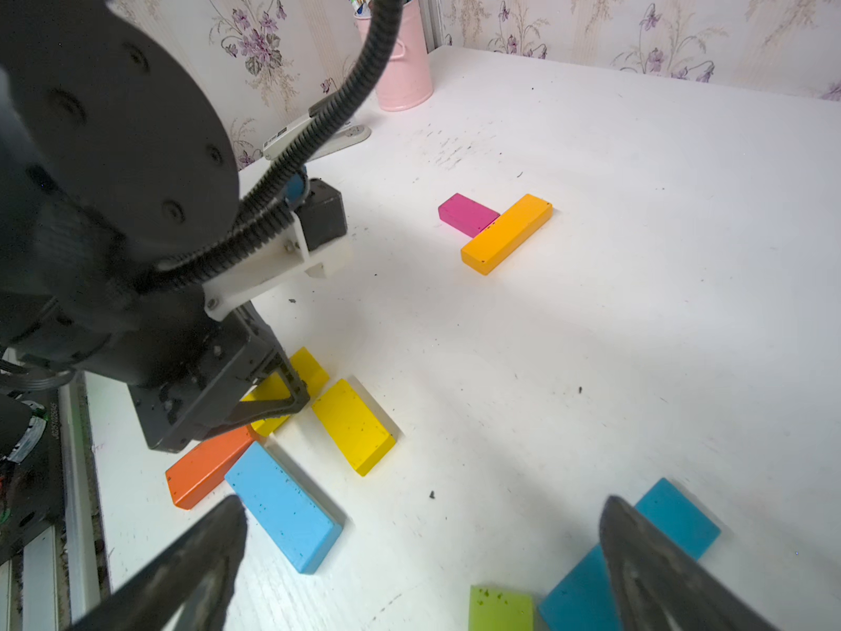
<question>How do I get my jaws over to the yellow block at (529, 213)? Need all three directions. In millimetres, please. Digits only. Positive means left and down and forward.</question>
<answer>(-103, -19, 268)</answer>
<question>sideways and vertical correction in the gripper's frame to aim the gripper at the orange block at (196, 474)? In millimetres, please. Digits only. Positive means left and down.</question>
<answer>(152, 115)</answer>
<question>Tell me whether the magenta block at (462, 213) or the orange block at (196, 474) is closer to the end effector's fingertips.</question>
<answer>orange block</answer>
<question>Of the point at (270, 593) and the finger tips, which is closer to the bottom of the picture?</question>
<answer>The point at (270, 593)</answer>
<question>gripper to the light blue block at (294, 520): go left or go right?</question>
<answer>left</answer>
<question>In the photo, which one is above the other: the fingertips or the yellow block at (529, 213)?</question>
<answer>The yellow block at (529, 213)</answer>
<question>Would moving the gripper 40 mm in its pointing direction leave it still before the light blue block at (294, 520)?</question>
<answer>Yes</answer>
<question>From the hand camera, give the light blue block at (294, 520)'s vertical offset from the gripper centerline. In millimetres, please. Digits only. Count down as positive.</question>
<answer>110</answer>
